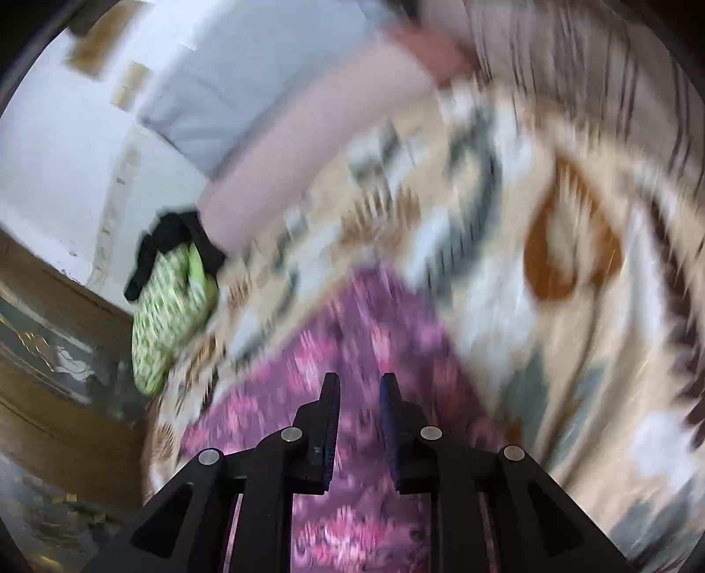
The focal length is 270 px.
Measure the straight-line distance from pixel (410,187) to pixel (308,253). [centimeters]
approximately 20 cm
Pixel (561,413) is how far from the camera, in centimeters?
approximately 12 cm
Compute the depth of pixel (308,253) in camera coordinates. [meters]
approximately 0.43 m
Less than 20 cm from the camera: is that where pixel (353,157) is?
no
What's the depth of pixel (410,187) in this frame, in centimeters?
approximately 32 cm
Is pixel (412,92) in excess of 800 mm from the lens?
no
